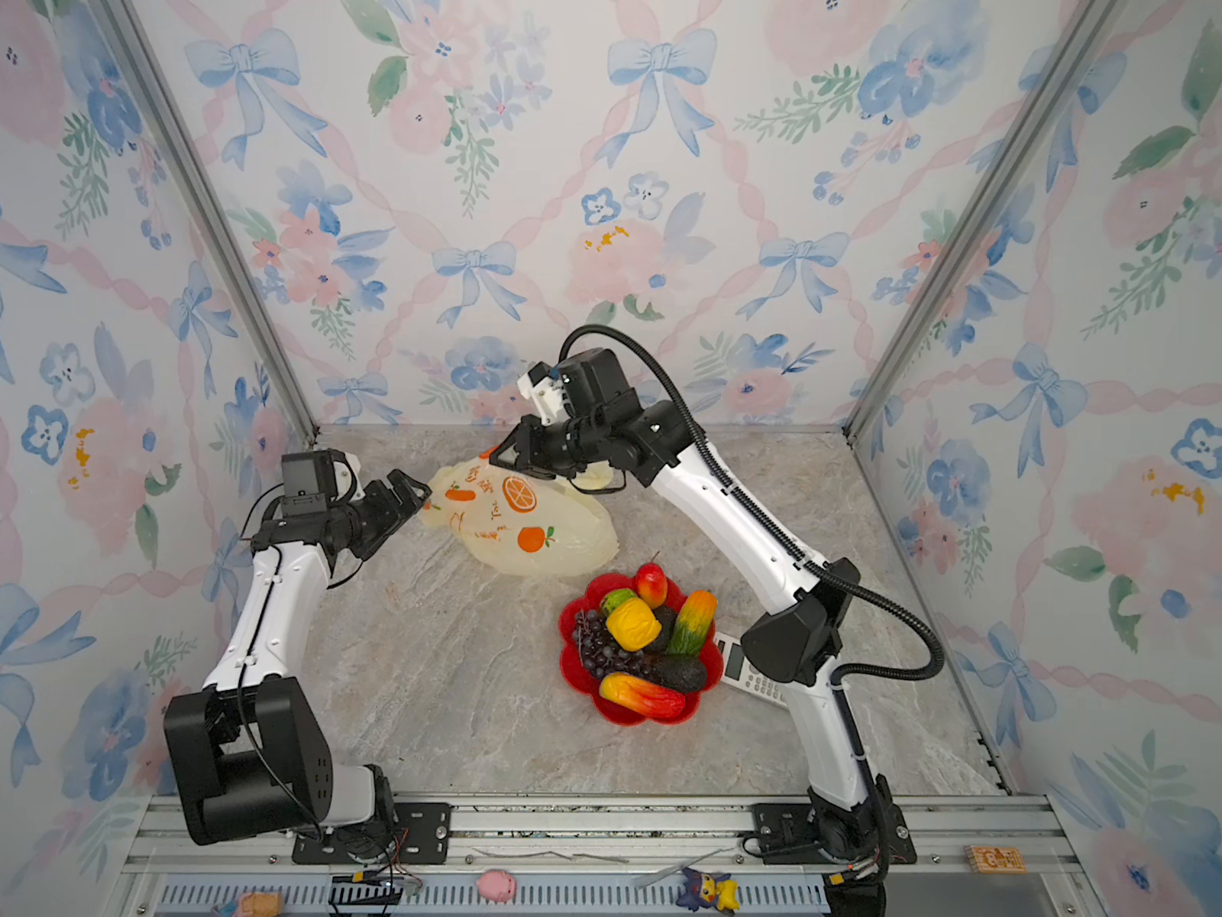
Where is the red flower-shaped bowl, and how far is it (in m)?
(573, 671), 0.866 m
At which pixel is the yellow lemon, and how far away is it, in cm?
(634, 626), 83.3 cm
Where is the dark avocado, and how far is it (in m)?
(683, 672), 0.829 m
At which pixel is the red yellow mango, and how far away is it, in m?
(633, 692), 0.810 m
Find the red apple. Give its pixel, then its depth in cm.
(652, 581), 92.3 cm
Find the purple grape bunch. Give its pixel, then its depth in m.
(598, 649), 0.883 m
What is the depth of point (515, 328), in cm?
109.6
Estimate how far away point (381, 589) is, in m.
0.993
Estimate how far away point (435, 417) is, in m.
1.260
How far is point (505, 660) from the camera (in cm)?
91.4
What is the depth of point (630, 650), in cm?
85.7
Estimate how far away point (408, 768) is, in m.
0.809
